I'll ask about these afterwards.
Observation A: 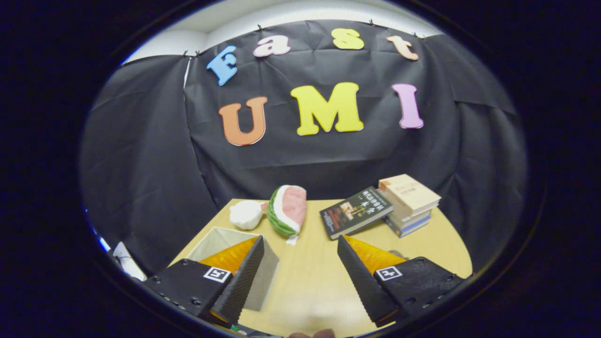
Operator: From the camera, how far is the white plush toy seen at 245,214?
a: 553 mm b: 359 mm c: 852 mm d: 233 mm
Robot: a: 553 mm
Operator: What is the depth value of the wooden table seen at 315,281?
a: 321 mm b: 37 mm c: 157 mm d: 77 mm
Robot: a: 321 mm
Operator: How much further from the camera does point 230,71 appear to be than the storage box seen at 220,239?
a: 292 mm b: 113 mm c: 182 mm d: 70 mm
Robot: a: 292 mm
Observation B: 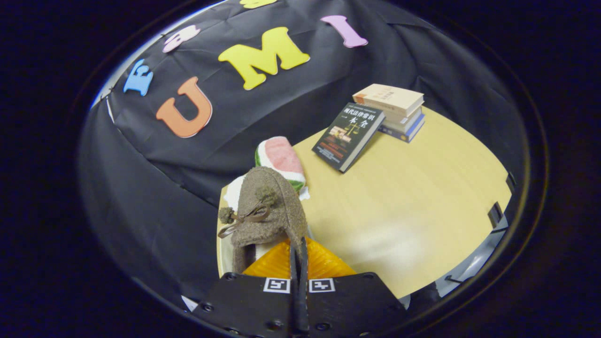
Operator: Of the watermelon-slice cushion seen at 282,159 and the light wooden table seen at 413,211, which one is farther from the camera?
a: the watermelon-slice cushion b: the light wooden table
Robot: a: the watermelon-slice cushion
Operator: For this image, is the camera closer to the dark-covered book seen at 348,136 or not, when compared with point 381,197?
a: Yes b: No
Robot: b: No
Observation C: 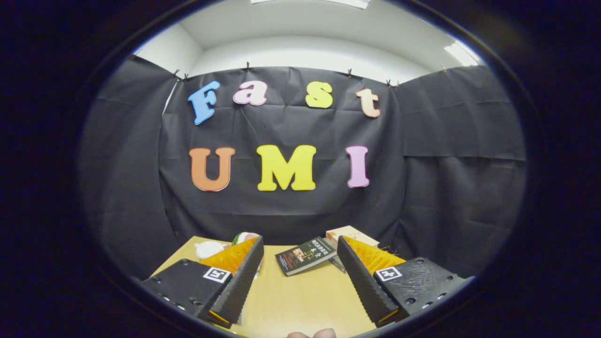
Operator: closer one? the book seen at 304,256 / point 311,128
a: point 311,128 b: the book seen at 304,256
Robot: b: the book seen at 304,256
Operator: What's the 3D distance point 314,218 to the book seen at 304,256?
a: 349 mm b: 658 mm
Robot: a: 349 mm
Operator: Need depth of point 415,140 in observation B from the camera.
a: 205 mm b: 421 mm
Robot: b: 421 mm
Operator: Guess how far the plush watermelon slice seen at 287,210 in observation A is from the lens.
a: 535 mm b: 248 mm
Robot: a: 535 mm
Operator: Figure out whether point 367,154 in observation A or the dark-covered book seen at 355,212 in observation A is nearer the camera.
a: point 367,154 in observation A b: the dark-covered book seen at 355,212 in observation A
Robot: b: the dark-covered book seen at 355,212 in observation A
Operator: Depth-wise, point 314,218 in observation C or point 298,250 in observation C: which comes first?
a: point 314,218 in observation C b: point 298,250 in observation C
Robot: b: point 298,250 in observation C
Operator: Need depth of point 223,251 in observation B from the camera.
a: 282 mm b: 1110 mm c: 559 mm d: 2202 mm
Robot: a: 282 mm
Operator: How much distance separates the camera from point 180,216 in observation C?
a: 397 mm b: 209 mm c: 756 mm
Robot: c: 756 mm
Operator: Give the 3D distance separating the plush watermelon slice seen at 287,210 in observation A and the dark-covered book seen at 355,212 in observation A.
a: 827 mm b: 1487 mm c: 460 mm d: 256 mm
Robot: d: 256 mm
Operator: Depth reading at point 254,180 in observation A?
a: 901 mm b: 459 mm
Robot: a: 901 mm
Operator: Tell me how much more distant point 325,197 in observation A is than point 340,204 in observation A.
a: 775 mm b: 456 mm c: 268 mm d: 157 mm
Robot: c: 268 mm
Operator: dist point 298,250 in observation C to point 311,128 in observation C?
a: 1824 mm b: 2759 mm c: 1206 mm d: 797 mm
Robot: d: 797 mm
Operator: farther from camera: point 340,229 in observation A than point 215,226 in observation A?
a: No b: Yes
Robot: a: No
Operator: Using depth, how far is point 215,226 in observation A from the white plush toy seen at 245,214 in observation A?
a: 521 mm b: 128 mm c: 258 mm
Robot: c: 258 mm
